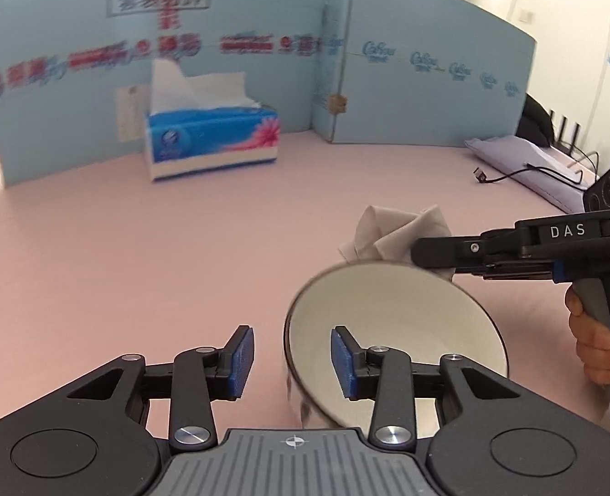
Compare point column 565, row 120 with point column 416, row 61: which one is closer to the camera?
point column 416, row 61
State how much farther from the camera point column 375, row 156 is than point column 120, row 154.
10 cm
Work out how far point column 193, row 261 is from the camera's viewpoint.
29 cm
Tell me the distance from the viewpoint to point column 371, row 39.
47 cm
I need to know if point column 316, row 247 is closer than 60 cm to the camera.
yes
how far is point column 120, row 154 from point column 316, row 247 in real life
35 cm
